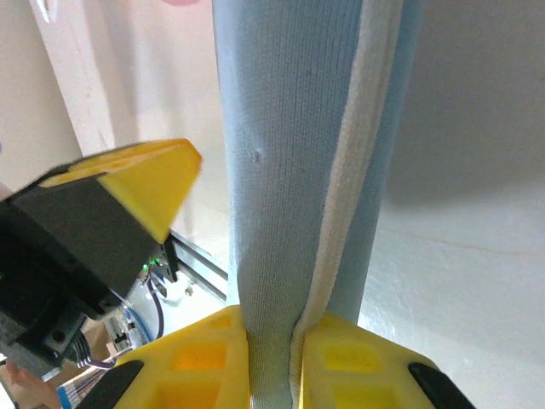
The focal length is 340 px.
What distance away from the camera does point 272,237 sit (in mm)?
71

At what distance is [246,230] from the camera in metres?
0.07

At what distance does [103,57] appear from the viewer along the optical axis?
1.137ft

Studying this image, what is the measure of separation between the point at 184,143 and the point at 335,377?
0.12 meters

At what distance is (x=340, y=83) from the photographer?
0.06 metres

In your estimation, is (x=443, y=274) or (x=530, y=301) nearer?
(x=530, y=301)

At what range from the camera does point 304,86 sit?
0.06 meters

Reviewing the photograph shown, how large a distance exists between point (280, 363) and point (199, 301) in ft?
1.03

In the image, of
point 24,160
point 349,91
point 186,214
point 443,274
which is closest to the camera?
point 349,91

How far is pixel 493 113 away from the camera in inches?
3.87

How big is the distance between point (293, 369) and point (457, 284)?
8.0 centimetres

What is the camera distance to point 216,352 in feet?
0.23

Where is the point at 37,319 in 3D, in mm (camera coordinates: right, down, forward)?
(-95, 47, 134)

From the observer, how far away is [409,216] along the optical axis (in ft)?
0.43

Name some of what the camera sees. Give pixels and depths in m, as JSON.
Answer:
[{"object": "case", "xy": [289, 153], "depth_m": 0.066}]

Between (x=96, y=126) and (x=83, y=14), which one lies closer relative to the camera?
(x=83, y=14)

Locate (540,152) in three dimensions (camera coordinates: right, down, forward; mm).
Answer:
(76, -14, 93)

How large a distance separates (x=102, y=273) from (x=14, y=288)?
0.107 ft
